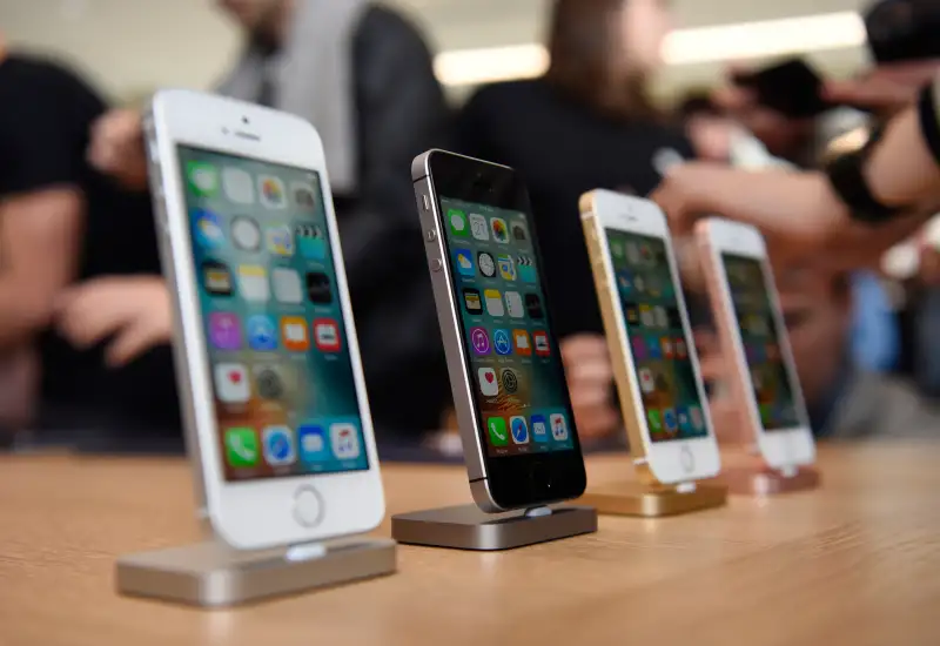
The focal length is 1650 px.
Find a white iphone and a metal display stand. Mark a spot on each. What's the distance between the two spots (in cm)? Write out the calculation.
White iphone: pixel (261, 323), depth ~ 46.9 cm
Metal display stand: pixel (250, 570), depth ~ 43.8 cm
Gap across the image ~ 6.5 cm
Depth gap = 46.9 - 43.8 = 3.1 cm
Total distance = sqrt(gap across the image**2 + depth gap**2) = sqrt(6.5**2 + 3.1**2) = 7.2 cm
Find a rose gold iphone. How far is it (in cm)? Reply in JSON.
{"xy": [754, 342], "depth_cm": 73.3}
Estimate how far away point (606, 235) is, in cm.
64.2
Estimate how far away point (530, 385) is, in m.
0.56
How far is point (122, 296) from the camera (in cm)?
104.3
